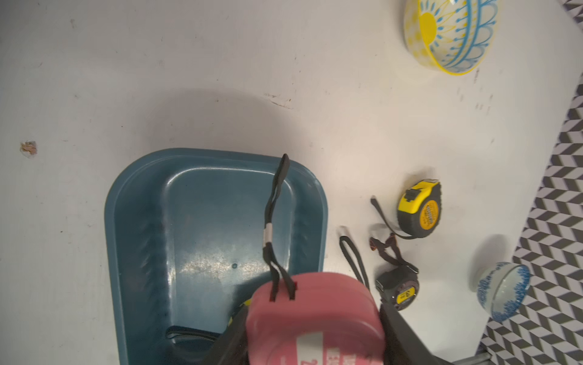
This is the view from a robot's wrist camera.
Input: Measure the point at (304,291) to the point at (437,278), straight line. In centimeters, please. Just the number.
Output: 44.4
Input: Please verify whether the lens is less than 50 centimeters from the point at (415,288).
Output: Yes
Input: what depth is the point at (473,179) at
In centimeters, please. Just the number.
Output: 39.7
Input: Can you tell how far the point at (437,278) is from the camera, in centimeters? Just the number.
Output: 41.6
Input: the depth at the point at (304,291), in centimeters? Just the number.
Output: 8.5
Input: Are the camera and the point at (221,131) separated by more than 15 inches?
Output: No
